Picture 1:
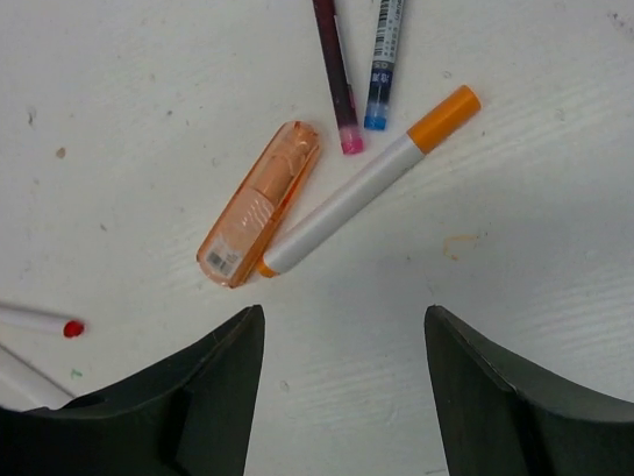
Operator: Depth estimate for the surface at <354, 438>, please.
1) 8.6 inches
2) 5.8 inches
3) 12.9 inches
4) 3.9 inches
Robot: 1
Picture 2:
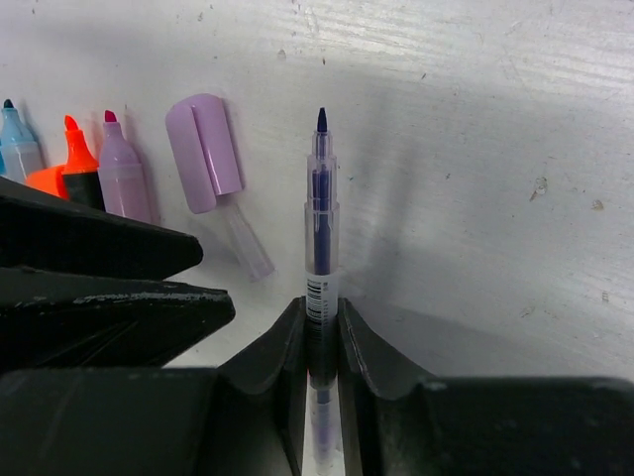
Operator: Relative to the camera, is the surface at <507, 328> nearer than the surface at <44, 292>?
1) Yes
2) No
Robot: 2
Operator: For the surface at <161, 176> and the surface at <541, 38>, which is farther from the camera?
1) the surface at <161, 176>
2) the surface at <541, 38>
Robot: 1
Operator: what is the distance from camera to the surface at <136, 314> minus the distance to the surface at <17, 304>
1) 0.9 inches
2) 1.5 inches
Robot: 1
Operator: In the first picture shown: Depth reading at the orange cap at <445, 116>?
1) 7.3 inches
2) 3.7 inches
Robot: 1
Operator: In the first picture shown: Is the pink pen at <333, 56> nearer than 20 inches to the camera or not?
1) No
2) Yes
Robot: 2
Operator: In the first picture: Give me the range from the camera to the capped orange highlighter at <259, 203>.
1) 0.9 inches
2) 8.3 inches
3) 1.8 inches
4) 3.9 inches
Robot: 2
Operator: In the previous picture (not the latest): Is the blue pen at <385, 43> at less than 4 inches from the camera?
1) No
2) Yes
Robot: 1
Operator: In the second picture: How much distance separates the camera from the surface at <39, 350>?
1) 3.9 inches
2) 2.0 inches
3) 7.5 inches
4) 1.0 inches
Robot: 1
